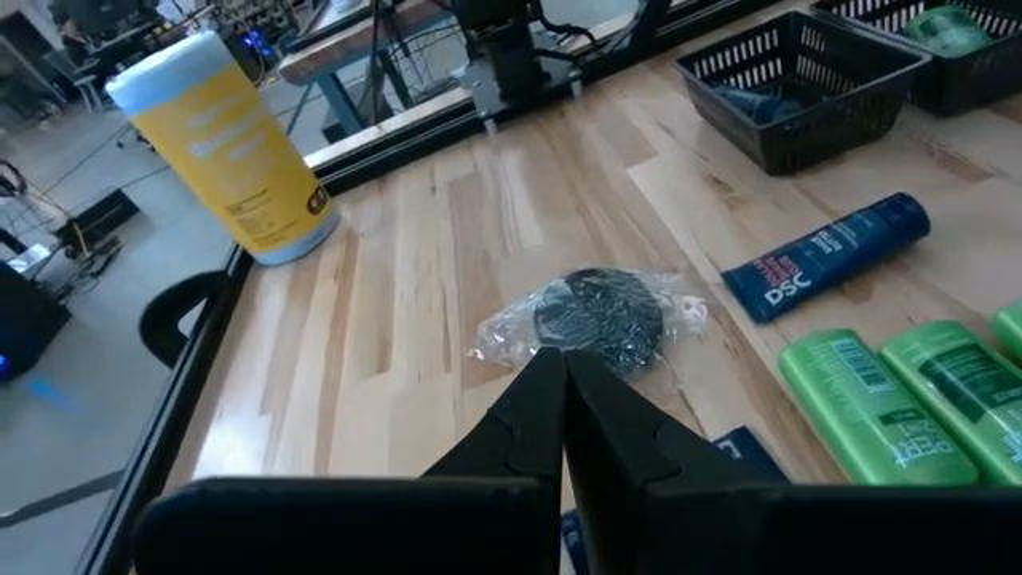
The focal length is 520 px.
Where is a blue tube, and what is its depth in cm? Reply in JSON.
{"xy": [832, 254], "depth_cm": 28.0}
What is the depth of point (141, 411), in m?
2.100
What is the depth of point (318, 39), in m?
1.568
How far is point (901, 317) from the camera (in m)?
0.261
